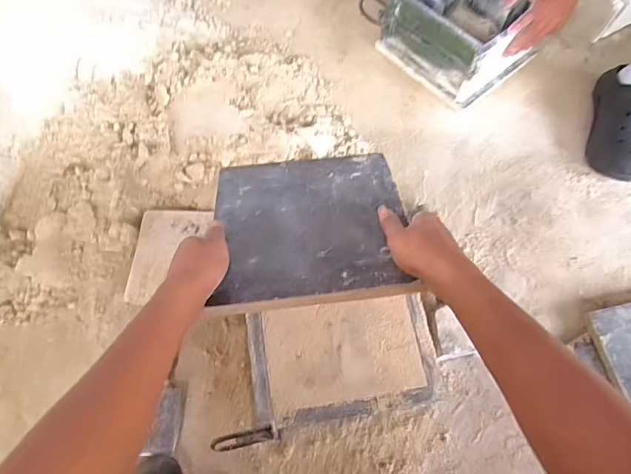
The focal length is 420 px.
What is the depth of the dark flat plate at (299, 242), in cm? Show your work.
Edge pixels: (213, 216), (406, 217)
Real size: about 23.4 cm
Apparent size = sqrt((406 - 213)^2 + (217 - 216)^2) = 193 px
Distance = focal length * real size / apparent size = 420 * 23.4 / 193 = 50.9 cm
